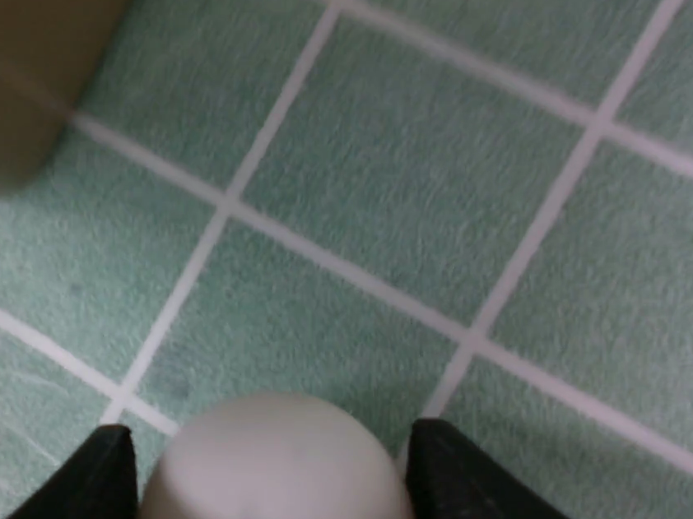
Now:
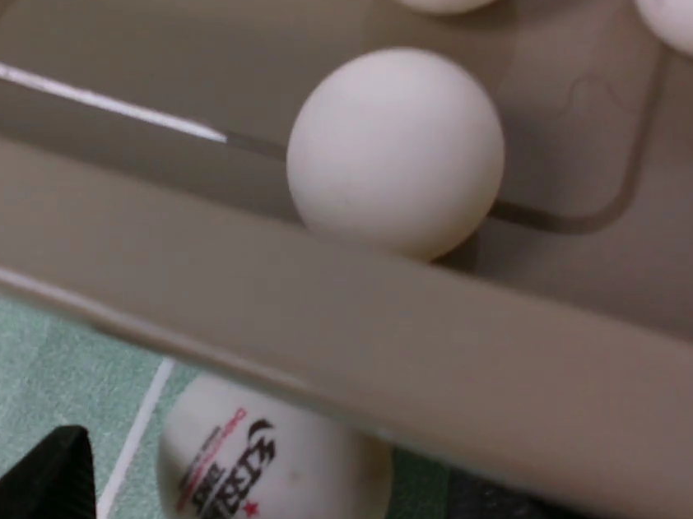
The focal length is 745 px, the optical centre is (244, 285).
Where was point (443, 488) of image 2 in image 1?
on the gripper
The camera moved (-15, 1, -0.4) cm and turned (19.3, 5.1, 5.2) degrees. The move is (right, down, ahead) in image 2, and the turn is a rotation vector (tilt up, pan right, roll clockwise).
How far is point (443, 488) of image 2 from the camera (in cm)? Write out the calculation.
Match in image 1: it moves with the camera, so can't triangulate
Depth by eye: about 14.1 cm
